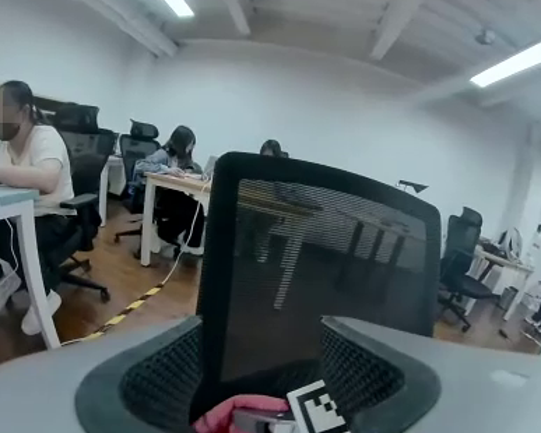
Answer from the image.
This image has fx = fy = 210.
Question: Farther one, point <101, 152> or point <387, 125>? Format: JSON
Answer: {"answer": "point <387, 125>"}

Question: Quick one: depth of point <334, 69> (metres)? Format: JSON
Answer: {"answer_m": 2.30}

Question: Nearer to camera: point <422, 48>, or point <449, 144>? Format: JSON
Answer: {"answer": "point <422, 48>"}

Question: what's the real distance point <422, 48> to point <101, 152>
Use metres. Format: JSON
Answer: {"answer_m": 3.49}

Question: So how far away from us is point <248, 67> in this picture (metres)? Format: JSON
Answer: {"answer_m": 2.42}

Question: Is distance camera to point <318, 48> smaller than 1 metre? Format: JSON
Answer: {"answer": false}

